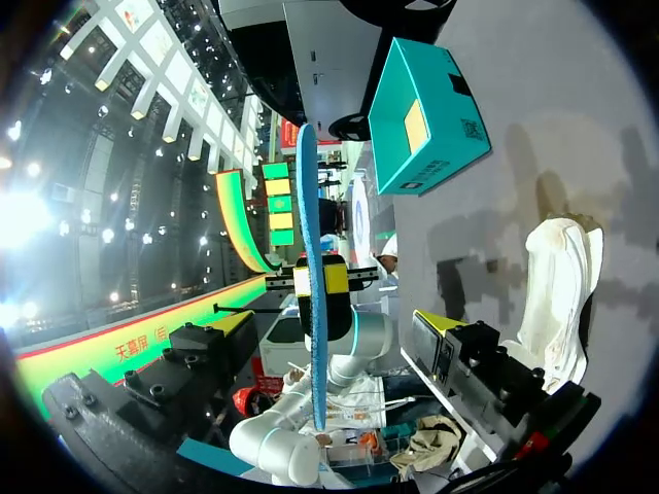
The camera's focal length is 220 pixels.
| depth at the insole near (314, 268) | 0.14 m. |
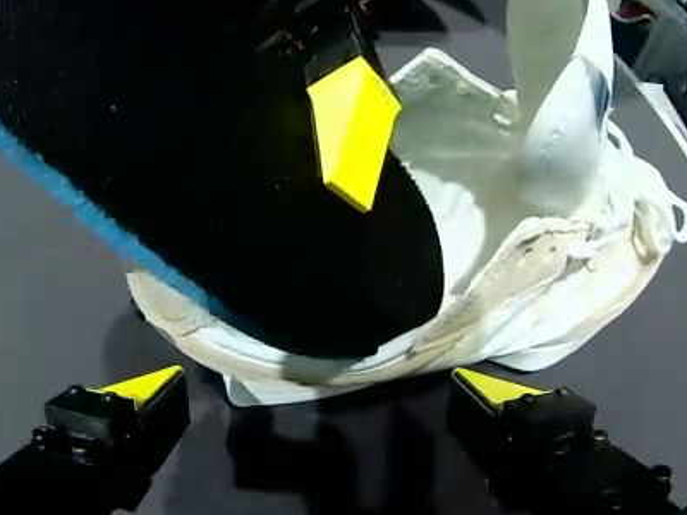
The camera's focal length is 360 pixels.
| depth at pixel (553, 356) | 0.16 m. |
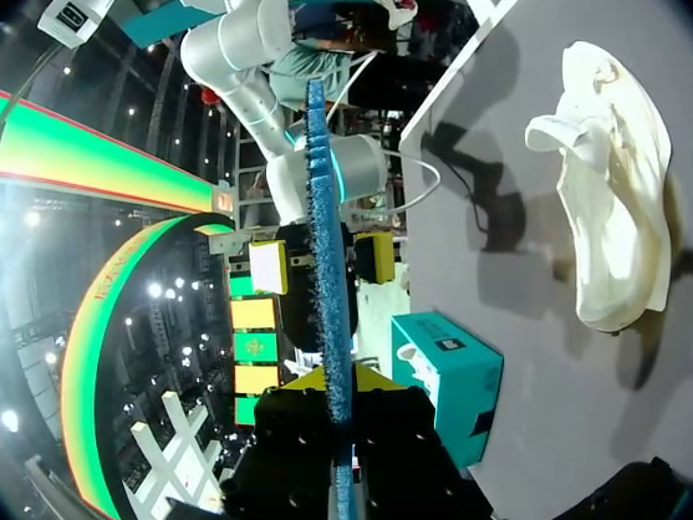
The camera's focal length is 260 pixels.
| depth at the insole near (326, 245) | 0.08 m. |
